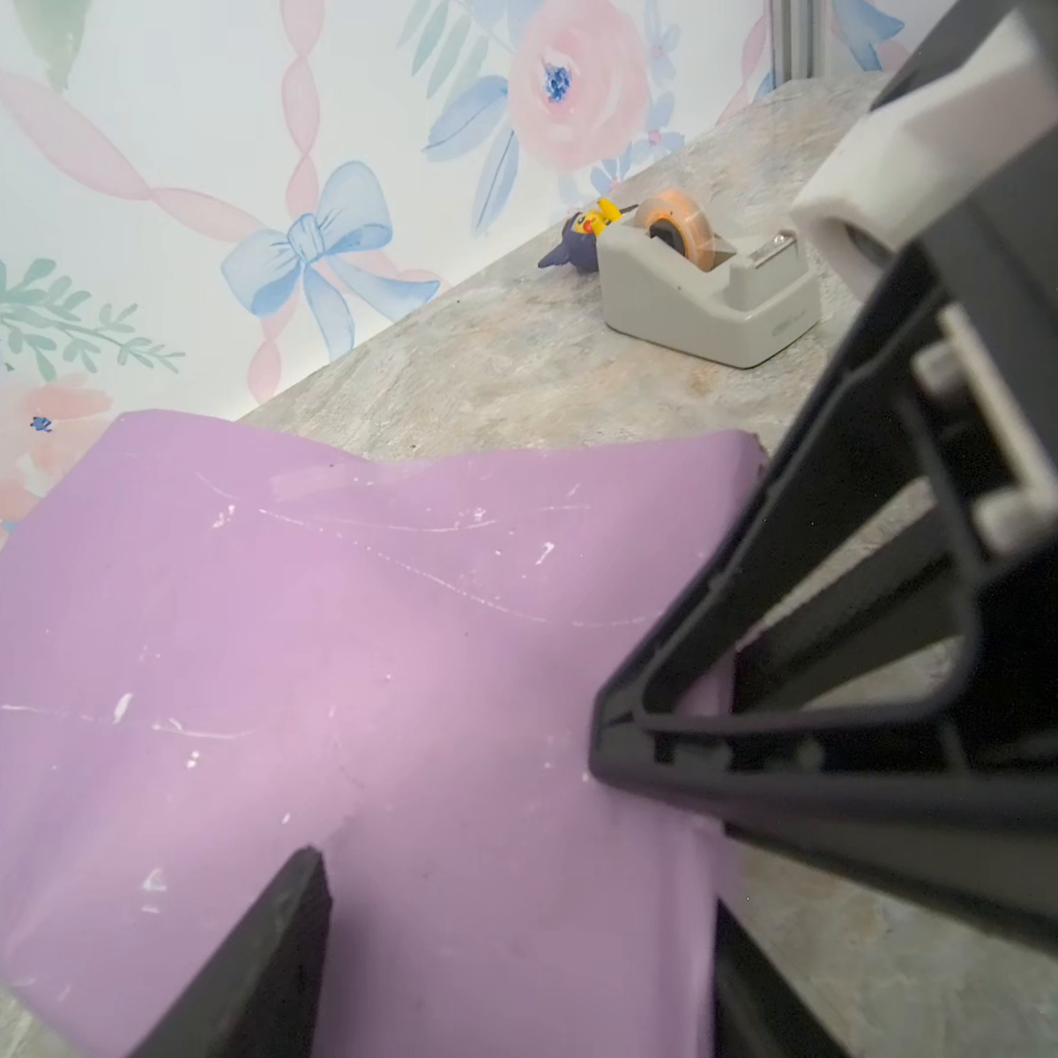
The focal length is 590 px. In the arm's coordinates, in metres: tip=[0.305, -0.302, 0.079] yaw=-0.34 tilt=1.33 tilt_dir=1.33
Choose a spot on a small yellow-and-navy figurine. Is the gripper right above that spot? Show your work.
Small yellow-and-navy figurine: pixel (577, 251)
Spot straight below the gripper: (490, 885)
Offset right in the image ≈ 0.046 m
Offset up in the image ≈ 0.400 m
Image right, in the arm's axes = (cos(yaw), sin(yaw)) = (cos(-0.34), sin(-0.34)) = (0.943, -0.333)
Image up, in the arm's axes = (-sin(yaw), cos(yaw)) = (0.333, 0.943)
Move = offset right × image right + offset up × image up = 0.046 × (0.943, -0.333) + 0.400 × (0.333, 0.943) = (0.177, 0.362) m
New position = tip + move = (0.305, -0.302) + (0.177, 0.362) = (0.482, 0.060) m
Distance to move = √(0.177² + 0.362²) = 0.403 m
Lined up (within 0.02 m)? 0.403 ≥ 0.02, so no
